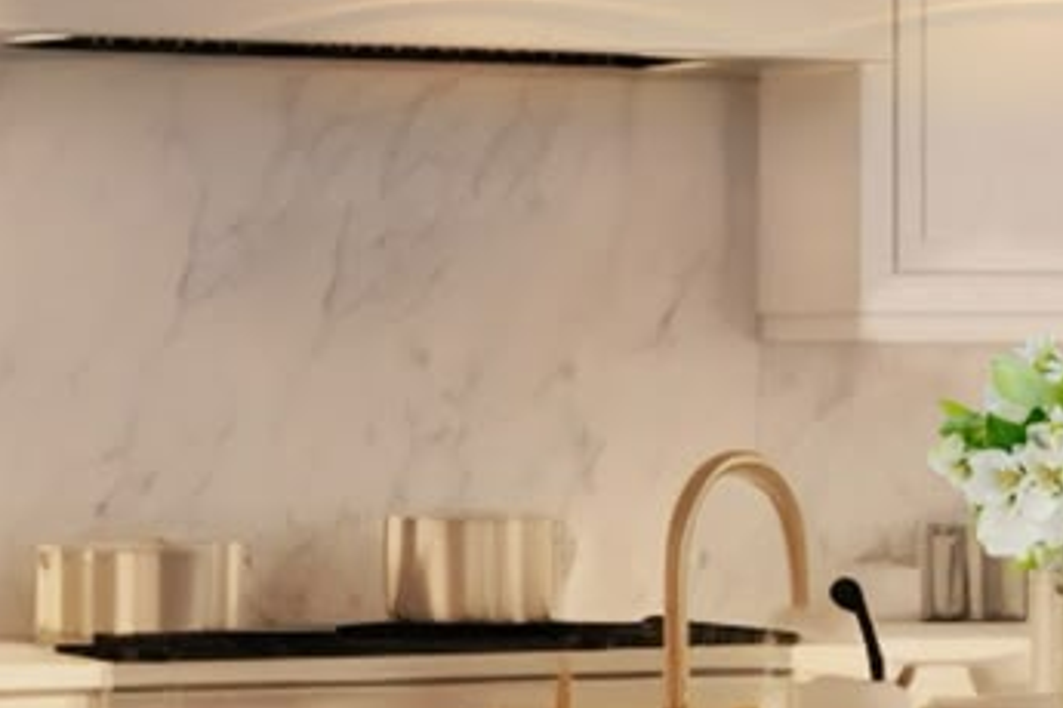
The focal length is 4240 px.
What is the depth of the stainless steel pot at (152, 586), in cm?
553.5
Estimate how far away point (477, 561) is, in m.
5.719
